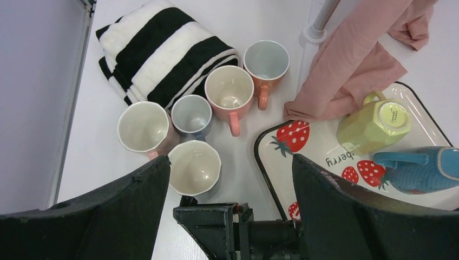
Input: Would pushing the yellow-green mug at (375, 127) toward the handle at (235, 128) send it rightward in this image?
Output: no
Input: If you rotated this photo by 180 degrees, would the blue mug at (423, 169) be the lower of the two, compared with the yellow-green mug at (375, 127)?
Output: no
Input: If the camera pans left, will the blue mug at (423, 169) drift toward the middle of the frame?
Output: no
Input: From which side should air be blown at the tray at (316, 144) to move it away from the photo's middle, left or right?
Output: left
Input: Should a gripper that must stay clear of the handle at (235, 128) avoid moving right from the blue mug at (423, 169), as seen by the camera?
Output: no
